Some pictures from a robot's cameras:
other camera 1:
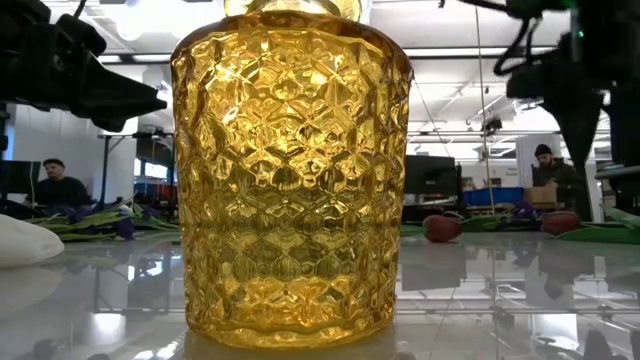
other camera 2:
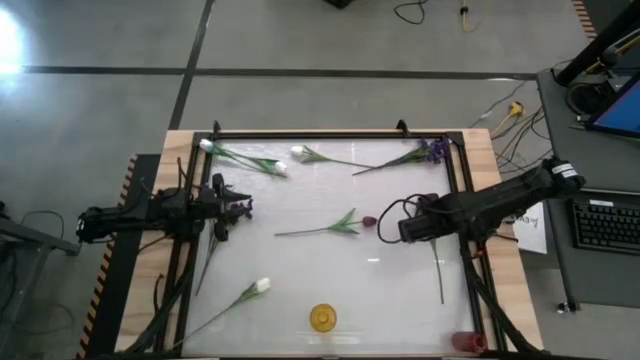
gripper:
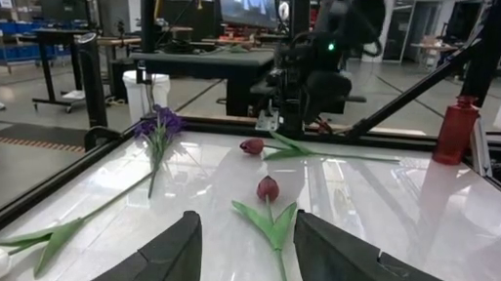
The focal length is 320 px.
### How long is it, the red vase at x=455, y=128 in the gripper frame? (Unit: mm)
138 mm

